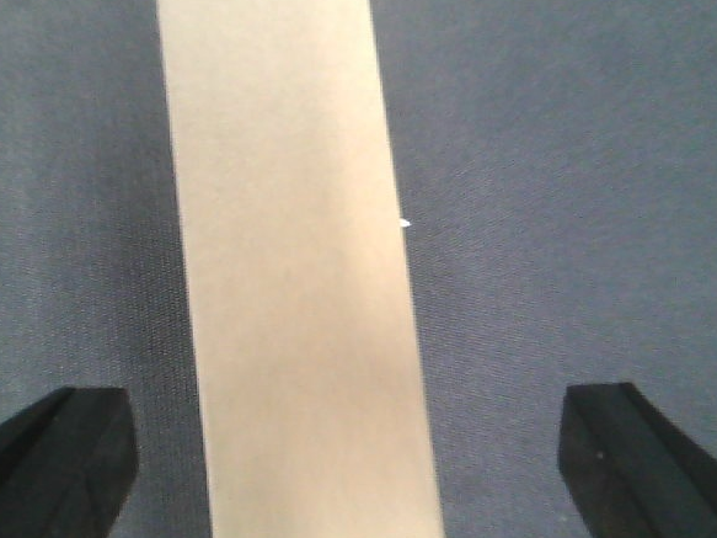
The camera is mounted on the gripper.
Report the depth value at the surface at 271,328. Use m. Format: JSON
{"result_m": 0.150}

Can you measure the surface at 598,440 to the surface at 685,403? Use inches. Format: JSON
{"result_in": 9.4}

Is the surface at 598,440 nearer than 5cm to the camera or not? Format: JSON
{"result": false}

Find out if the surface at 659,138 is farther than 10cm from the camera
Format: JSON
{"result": true}

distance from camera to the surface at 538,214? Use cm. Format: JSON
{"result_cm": 30.4}

